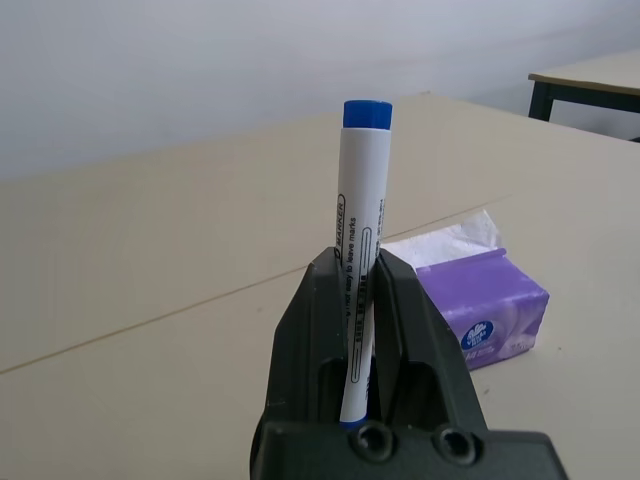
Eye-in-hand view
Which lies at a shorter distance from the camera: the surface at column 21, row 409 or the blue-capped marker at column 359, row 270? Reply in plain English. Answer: For the surface at column 21, row 409 versus the blue-capped marker at column 359, row 270, closer to the camera is the blue-capped marker at column 359, row 270.
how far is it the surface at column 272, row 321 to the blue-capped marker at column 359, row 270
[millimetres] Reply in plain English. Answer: A straight line from the surface at column 272, row 321 to the blue-capped marker at column 359, row 270 would be 250 millimetres long.
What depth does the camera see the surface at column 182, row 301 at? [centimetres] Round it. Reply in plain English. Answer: Seen from the camera, the surface at column 182, row 301 lies at a depth of 39 centimetres.
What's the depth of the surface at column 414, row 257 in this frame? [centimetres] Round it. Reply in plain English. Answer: Measured from the camera, the surface at column 414, row 257 is 30 centimetres away.
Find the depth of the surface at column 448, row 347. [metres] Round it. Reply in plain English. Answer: In camera coordinates, the surface at column 448, row 347 has a depth of 0.09 metres.
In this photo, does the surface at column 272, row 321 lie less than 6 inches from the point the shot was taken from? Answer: Nope
